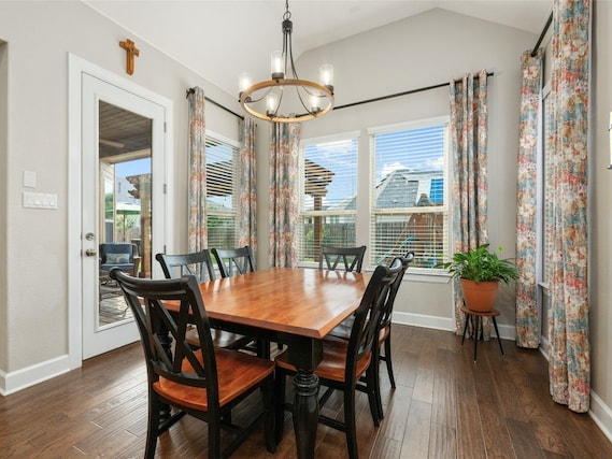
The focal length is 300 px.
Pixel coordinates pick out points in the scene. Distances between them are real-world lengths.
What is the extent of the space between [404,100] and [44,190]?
3773 millimetres

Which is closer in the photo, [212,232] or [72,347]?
[72,347]

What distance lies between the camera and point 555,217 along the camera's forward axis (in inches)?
82.9

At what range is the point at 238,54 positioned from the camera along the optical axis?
12.4ft

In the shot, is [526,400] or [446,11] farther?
[446,11]

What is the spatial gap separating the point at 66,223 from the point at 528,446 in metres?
3.40

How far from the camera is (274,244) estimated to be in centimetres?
433

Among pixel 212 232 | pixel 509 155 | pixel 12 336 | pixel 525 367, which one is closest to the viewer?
pixel 12 336

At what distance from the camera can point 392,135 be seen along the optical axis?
12.5ft

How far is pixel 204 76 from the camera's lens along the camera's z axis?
145 inches

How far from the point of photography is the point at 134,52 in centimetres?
278

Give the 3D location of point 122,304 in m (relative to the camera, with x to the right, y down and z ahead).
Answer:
(-1.79, 0.73, 2.80)

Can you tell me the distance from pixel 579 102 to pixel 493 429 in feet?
6.73

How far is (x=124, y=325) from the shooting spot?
279cm

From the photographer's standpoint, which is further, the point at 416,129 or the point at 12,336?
the point at 416,129

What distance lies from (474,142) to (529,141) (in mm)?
465

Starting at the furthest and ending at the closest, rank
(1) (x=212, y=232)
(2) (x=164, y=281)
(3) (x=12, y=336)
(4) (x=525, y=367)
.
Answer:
(1) (x=212, y=232) > (4) (x=525, y=367) > (3) (x=12, y=336) > (2) (x=164, y=281)

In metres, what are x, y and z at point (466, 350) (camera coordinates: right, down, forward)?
(1.50, 1.15, 2.90)

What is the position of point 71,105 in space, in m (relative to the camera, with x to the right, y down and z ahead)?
(-1.91, -1.00, 2.33)

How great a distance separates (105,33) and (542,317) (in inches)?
192

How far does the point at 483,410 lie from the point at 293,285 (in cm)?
144

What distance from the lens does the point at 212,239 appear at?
4.01 m

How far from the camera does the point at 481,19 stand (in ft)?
11.0
